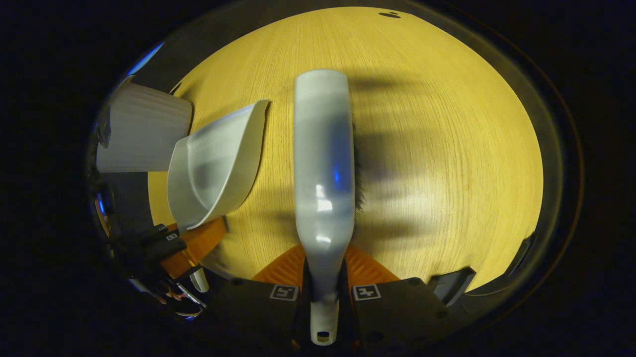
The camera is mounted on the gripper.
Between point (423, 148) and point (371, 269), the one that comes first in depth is point (371, 269).
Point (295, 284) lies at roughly 75 mm from the camera.
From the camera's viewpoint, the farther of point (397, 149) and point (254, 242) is point (254, 242).
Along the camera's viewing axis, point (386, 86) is 117 mm out.
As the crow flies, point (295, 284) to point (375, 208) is 93 mm.
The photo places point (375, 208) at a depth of 129 mm.
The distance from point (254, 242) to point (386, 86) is 243 mm.
